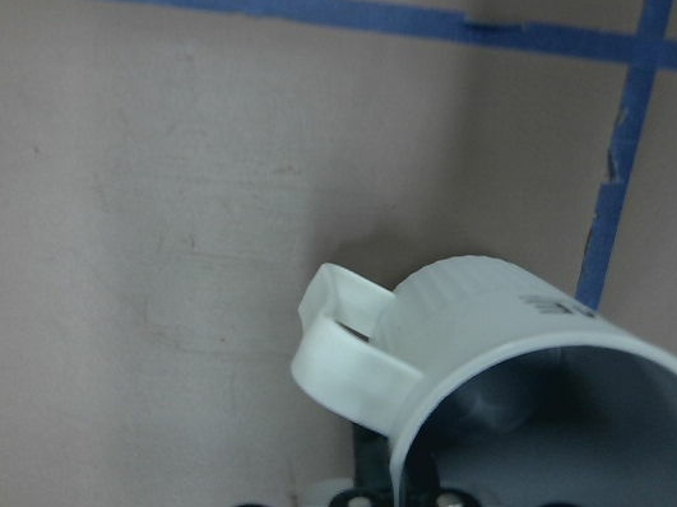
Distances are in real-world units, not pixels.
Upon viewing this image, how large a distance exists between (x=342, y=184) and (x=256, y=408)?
0.319 ft

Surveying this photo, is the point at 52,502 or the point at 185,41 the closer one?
the point at 185,41

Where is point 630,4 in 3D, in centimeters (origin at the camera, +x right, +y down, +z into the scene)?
(9.9, -8.4, 19.8)

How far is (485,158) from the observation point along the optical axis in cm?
21.2

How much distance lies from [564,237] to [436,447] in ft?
0.30

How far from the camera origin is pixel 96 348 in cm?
23.1

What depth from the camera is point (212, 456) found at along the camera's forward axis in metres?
0.24

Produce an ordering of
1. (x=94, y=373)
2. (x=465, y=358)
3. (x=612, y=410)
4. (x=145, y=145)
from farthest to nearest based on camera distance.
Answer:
(x=94, y=373), (x=145, y=145), (x=612, y=410), (x=465, y=358)

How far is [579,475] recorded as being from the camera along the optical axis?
7.42 inches

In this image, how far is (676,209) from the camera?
218 mm

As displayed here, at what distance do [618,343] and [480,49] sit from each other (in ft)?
0.36

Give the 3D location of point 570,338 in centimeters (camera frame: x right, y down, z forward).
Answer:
(5.6, 2.0, 14.2)

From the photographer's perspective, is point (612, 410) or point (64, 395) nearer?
point (612, 410)

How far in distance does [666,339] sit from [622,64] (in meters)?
0.11

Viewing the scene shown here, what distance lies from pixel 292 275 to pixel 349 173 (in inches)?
1.74

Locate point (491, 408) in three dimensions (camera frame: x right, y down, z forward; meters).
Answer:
(0.057, 0.058, 0.223)

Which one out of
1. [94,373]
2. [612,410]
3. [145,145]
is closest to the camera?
[612,410]

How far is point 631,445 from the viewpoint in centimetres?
17.8

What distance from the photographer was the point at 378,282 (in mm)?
224

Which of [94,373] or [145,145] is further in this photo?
[94,373]

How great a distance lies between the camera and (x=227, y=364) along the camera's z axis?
0.23 meters

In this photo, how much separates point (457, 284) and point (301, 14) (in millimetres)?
104

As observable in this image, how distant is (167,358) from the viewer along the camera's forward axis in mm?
233
